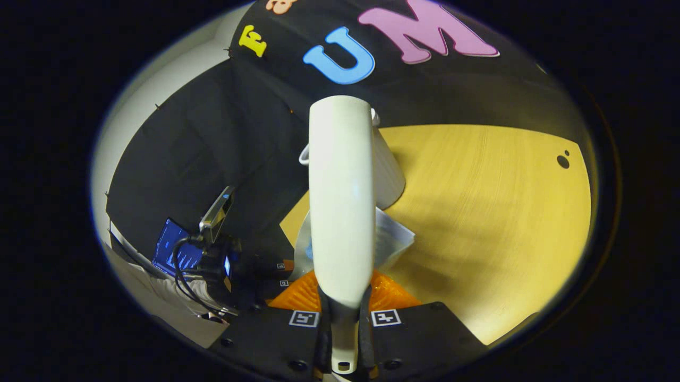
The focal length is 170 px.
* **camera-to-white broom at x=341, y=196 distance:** 8.8 cm
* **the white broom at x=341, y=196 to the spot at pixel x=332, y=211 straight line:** 1.0 cm
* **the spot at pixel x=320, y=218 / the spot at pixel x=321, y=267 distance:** 3.5 cm
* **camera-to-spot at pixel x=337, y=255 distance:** 8.9 cm
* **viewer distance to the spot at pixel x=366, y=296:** 8.8 cm
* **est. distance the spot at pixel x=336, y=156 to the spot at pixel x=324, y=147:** 1.0 cm
